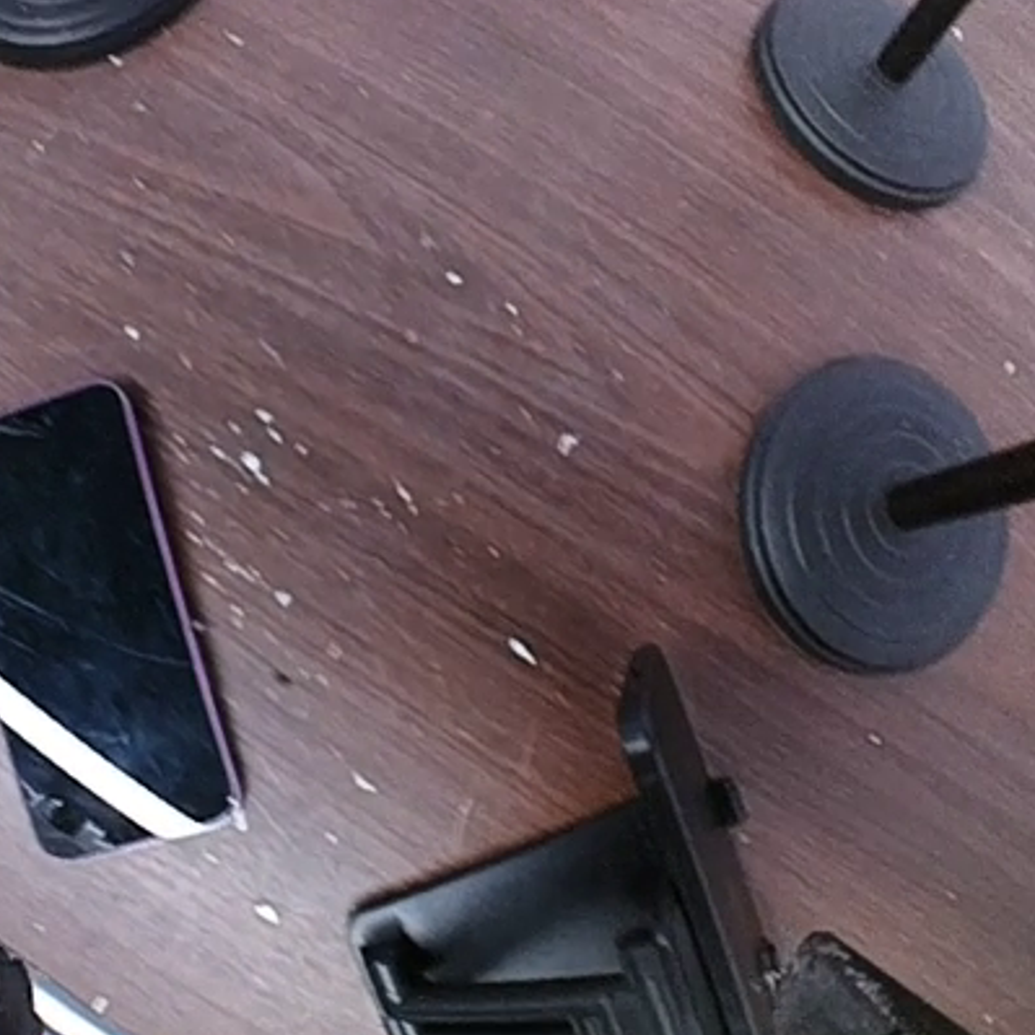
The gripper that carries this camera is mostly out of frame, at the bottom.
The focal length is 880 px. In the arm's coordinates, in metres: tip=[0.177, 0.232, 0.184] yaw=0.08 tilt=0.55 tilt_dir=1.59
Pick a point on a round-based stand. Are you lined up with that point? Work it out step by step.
Round-based stand: at (875, 597)
Spot straight below the gripper: (381, 788)
Offset right in the picture ≈ 0.164 m
Offset up in the picture ≈ 0.053 m
Picture right, in the arm's axes = (cos(yaw), sin(yaw)) = (cos(0.08), sin(0.08)) = (0.997, 0.080)
Picture up, in the arm's axes = (-sin(yaw), cos(yaw)) = (-0.080, 0.997)
Move = offset right × picture right + offset up × picture up = 0.164 × (0.997, 0.080) + 0.053 × (-0.080, 0.997) = (0.159, 0.066) m
Goal = tip + move = (0.177, 0.232) + (0.159, 0.066) = (0.336, 0.298) m
Length of the move = √(0.159² + 0.066²) = 0.172 m
Lined up (within 0.02 m)? 0.172 ≥ 0.02, so no
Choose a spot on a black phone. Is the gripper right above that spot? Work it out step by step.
Black phone: at (97, 675)
Spot straight below the gripper: (381, 788)
Offset right in the picture ≈ -0.087 m
Offset up in the picture ≈ 0.036 m
Picture right, in the arm's axes = (cos(yaw), sin(yaw)) = (cos(0.08), sin(0.08)) = (0.997, 0.080)
Picture up, in the arm's axes = (-sin(yaw), cos(yaw)) = (-0.080, 0.997)
Move = offset right × picture right + offset up × picture up = -0.087 × (0.997, 0.080) + 0.036 × (-0.080, 0.997) = (-0.090, 0.029) m
Goal = tip + move = (0.177, 0.232) + (-0.090, 0.029) = (0.087, 0.261) m
Length of the move = √((-0.090)² + 0.029²) = 0.095 m
Lined up (within 0.02 m)? 0.095 ≥ 0.02, so no
